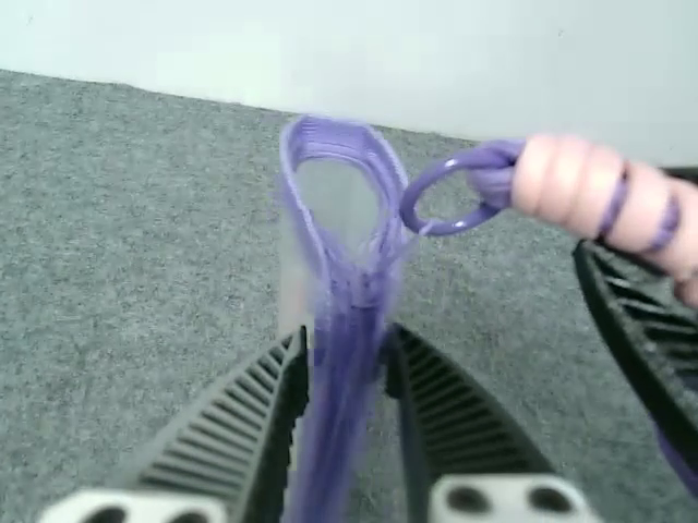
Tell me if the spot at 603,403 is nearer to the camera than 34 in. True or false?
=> true
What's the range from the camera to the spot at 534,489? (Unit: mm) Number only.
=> 75
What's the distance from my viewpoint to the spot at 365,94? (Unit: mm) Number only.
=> 499
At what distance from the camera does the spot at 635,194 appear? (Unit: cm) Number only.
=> 8.8
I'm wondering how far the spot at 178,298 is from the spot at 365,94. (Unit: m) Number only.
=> 0.282
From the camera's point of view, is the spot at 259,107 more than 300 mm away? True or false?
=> true
